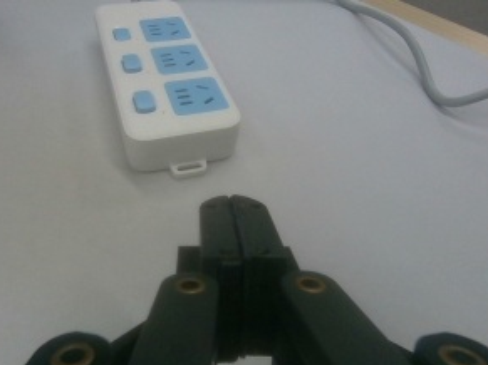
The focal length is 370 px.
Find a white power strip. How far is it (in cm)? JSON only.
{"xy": [178, 114], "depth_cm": 21.7}
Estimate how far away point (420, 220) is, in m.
0.22
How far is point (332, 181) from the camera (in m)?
0.23
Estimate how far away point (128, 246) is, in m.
0.20
